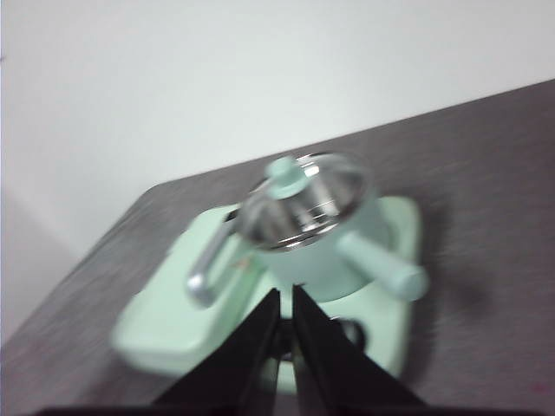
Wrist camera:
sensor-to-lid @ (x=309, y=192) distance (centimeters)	42.5
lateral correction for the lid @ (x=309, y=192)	right
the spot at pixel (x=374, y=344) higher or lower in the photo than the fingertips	lower
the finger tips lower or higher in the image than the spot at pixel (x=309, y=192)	lower
